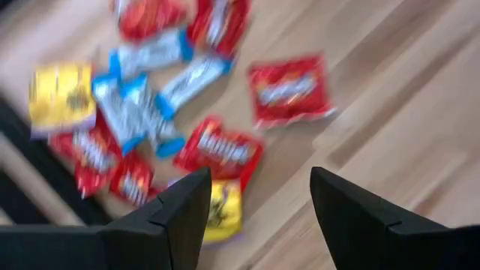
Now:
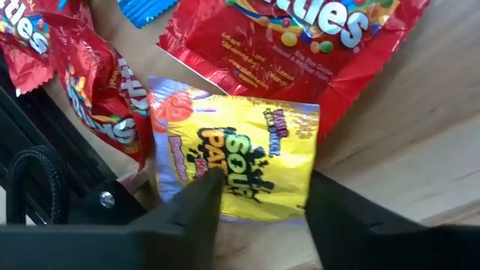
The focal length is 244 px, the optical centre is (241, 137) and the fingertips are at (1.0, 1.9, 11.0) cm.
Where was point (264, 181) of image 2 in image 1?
[220, 216]
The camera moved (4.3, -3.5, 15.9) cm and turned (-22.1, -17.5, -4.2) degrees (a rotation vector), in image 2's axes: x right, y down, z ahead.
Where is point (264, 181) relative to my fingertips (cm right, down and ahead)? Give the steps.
Match in image 1: (220, 216)
Lens distortion: small
Without the rotation = (220, 216) rotated by (22.1, 17.5, 4.2) degrees = (293, 120)
Shift in y = 120 − 181 = -61 px
Pixels from centre = 120 − 137 = -17 px
Depth = (focal length × move down − pixels from centre × move ahead) ÷ shift = (244 × (-3.5) − (-17) × 15.9) ÷ (-61) = (-854 − (-270.3)) ÷ (-61) = -583.7 ÷ (-61) = 9.6 cm
Right of the camera = (x − centre x) × depth ÷ focal length = (264 − 241) × 9.6 ÷ 244 = 0.9 cm
Down from the camera = (y − centre y) × depth ÷ focal length = (181 − 137) × 9.6 ÷ 244 = 1.7 cm
Offset = (right, down, depth) − fingertips = (0.9, 1.7, 9.6) − (1.0, 1.9, 11.0) = (-0.1, -0.2, -1.4) cm
Between the fingers? yes
